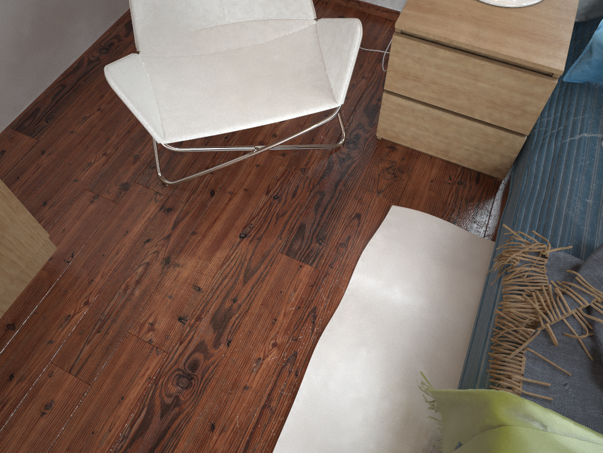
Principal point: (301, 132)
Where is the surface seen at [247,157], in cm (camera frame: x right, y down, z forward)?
(-16, 7, 154)

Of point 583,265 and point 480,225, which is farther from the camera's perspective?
point 480,225

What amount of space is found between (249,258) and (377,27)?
111 centimetres

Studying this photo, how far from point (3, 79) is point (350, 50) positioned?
1.19 metres

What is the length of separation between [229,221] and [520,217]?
83 cm

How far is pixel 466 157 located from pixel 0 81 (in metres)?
1.56

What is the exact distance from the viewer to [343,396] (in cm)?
126

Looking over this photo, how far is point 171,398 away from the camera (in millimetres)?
1280

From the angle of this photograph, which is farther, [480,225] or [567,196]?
[480,225]

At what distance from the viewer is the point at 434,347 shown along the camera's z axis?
1.34m

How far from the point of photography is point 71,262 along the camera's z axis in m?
1.50

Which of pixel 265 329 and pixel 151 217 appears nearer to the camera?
pixel 265 329

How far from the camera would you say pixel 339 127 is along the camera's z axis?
1.80 meters

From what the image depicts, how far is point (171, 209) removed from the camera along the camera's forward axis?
5.27ft

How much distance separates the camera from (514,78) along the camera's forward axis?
131 cm

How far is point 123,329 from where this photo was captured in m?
1.38

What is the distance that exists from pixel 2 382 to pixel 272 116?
0.97 meters

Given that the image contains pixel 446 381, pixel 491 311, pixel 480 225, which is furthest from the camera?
pixel 480 225

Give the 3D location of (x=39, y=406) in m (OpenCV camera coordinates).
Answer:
(-0.65, 0.67, 1.27)

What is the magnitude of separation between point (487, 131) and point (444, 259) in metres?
0.39

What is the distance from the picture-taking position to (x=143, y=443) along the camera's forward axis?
48.1 inches

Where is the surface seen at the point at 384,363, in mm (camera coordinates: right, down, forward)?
(211, 580, 1299)

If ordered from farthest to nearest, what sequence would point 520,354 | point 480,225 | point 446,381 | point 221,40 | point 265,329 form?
1. point 221,40
2. point 480,225
3. point 265,329
4. point 446,381
5. point 520,354
